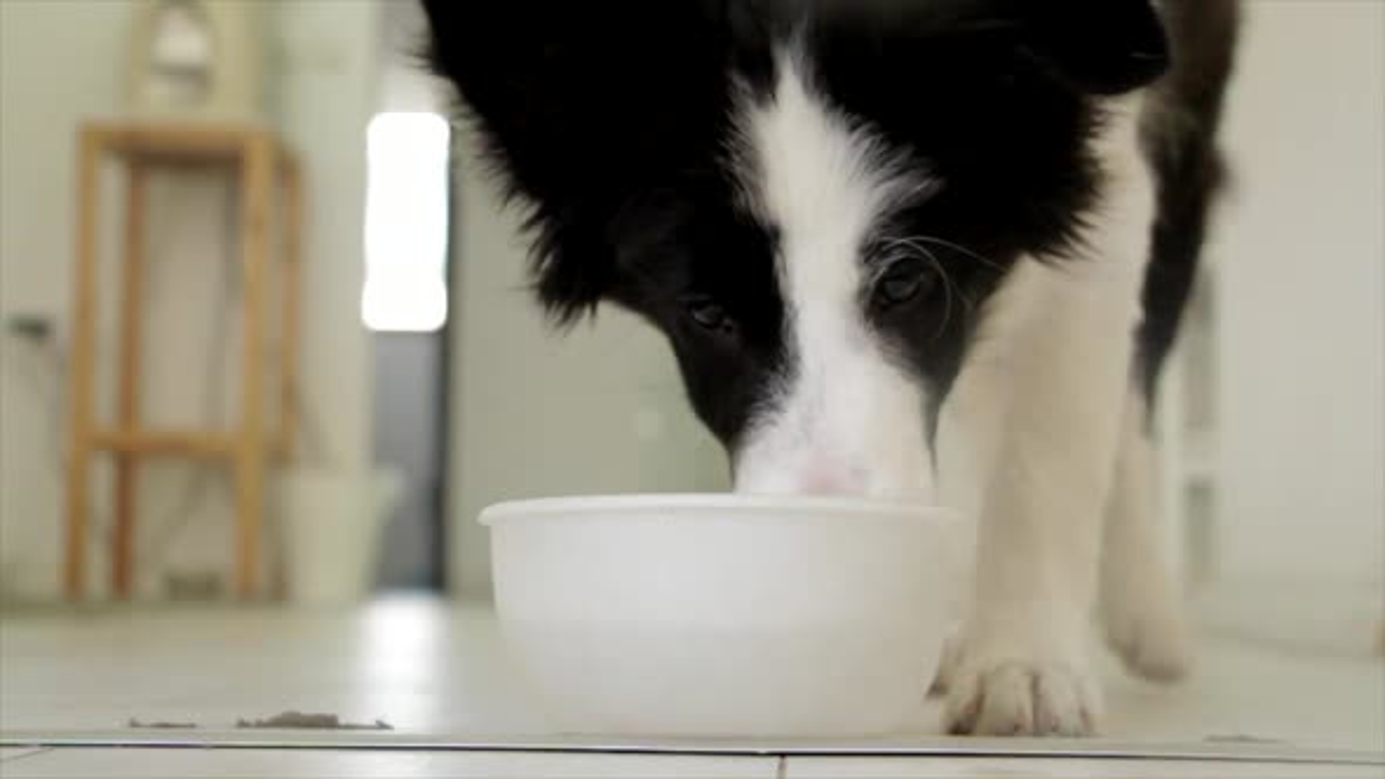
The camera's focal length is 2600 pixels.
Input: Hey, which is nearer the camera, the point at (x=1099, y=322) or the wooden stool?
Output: the point at (x=1099, y=322)
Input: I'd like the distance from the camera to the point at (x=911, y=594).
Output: 2.20 m
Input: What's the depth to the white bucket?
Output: 4.64 m
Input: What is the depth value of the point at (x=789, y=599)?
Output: 2.15 m
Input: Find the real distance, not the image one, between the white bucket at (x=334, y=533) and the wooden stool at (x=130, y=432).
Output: 0.47 m
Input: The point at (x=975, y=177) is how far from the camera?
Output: 2.54 m
